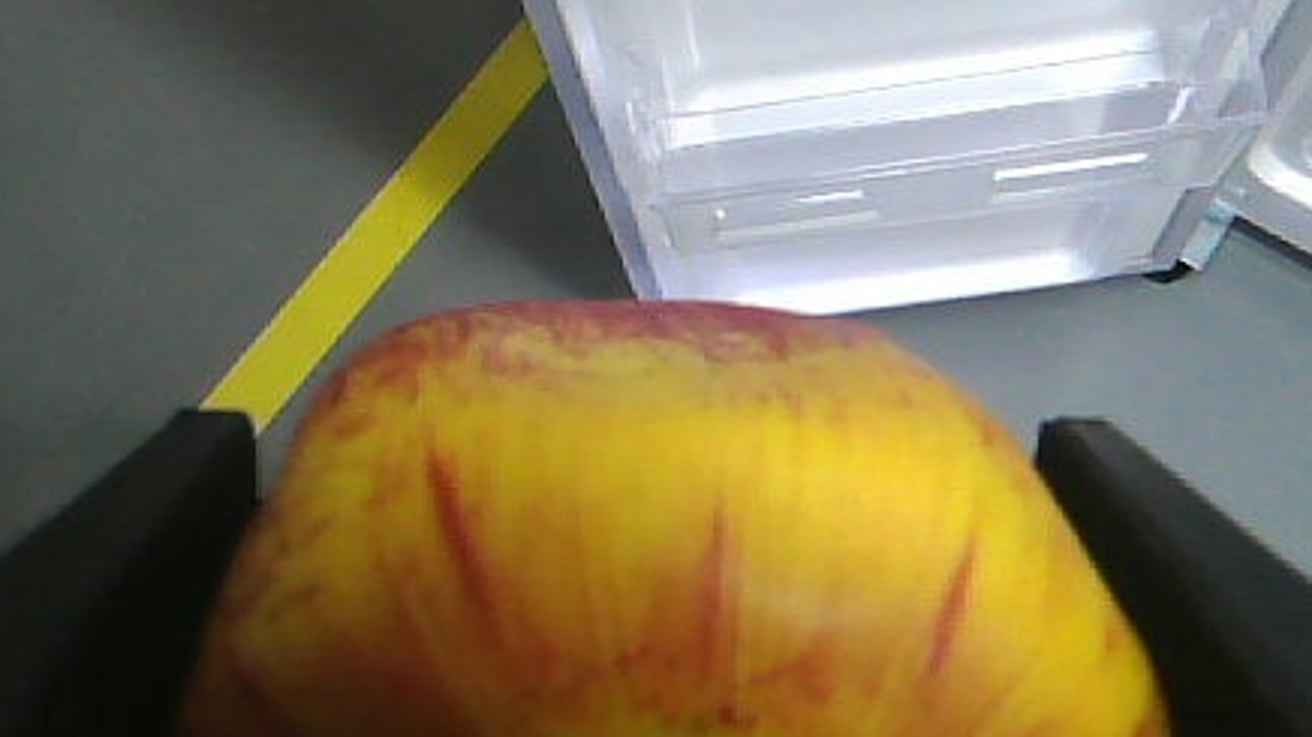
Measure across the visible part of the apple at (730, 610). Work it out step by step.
True size: about 5.2 cm
Edges: (218, 610), (1117, 610)
Size in pixels = 1117 - 218 = 899 px
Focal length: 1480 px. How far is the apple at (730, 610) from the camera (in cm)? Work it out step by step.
Distance from the camera = focal length * true size / size in pixels = 1480 * 5.2 / 899 = 8.6 cm
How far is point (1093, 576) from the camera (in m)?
0.091
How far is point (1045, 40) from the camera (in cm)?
73.2
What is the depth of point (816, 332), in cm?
10.4
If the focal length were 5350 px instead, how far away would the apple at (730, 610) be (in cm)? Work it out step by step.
Distance from the camera = focal length * true size / size in pixels = 5350 * 5.2 / 899 = 30.9 cm
